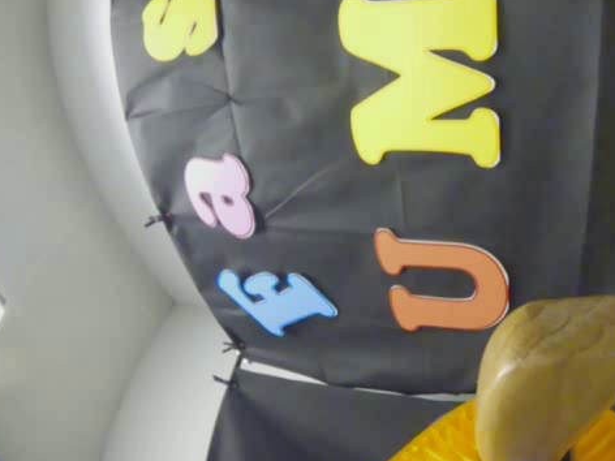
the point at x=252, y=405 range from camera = 133.9 centimeters
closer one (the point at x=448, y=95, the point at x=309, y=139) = The point at x=448, y=95
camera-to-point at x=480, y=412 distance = 8.1 centimeters
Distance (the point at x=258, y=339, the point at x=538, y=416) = 132.9 centimeters
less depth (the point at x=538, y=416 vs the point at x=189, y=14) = The point at x=538, y=416
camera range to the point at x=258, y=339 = 133.5 centimeters
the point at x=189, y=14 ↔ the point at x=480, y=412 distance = 100.9 centimeters
